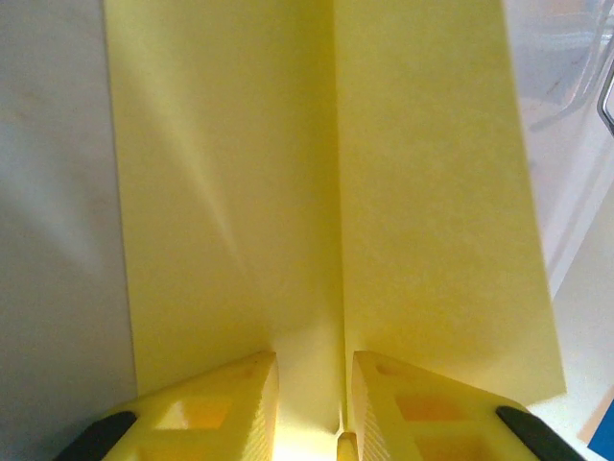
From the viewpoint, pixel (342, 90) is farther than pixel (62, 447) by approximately 4 centimeters.
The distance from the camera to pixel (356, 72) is 10 centimeters.
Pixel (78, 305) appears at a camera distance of 6 centimeters.
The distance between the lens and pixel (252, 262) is 9 centimeters.
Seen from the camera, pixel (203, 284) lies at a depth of 8 centimeters.
